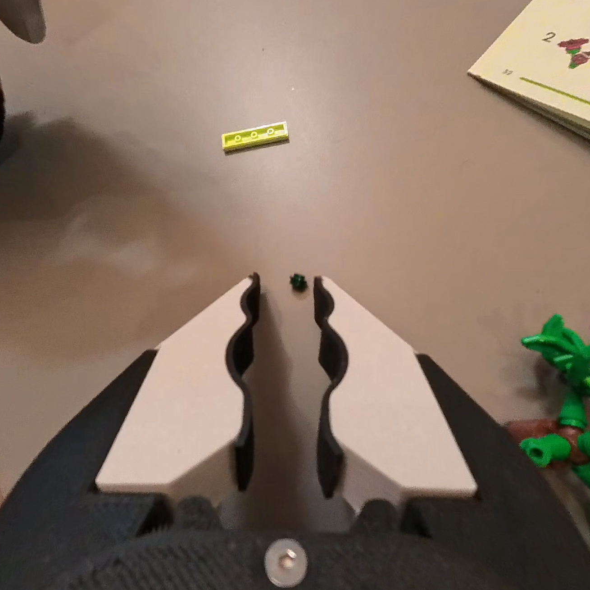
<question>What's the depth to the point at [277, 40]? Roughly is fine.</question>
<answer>The camera is 19 centimetres from the point at [277, 40].</answer>
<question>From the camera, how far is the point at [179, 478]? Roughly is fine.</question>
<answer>It's about 6 centimetres away.</answer>
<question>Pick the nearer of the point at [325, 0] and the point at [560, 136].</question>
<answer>The nearer one is the point at [560, 136].</answer>
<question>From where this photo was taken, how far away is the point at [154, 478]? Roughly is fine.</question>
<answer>Roughly 6 centimetres.</answer>
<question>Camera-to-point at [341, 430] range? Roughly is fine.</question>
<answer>Close to 7 centimetres.</answer>
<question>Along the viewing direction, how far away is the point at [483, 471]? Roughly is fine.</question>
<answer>6 centimetres, roughly.</answer>
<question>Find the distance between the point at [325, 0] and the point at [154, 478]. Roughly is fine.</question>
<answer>23 centimetres</answer>
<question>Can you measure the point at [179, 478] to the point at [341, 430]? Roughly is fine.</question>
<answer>The distance is about 3 centimetres.</answer>
